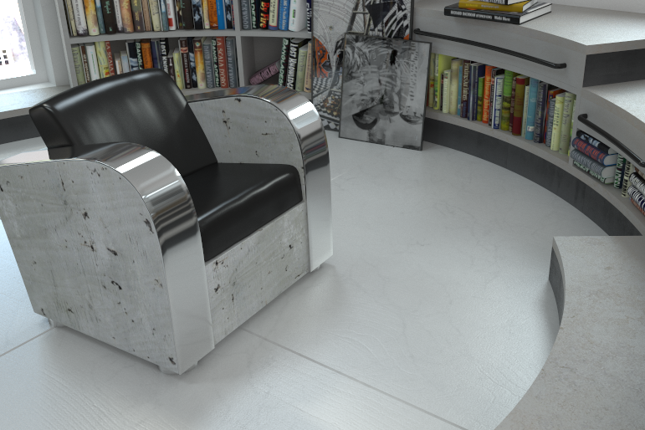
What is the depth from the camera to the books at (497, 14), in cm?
354.0
